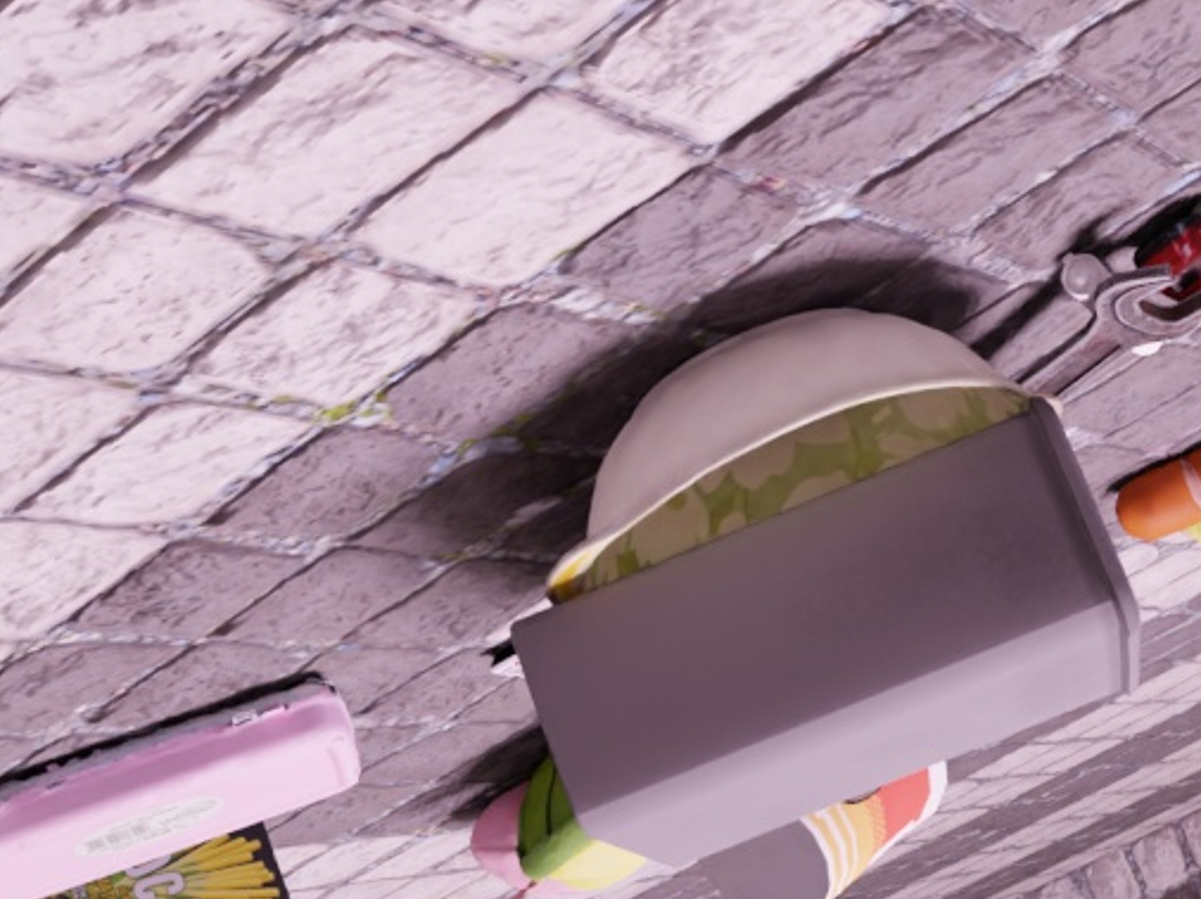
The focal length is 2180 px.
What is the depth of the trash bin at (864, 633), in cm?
88.5
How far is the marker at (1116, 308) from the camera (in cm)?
92.9
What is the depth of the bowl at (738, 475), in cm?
85.7
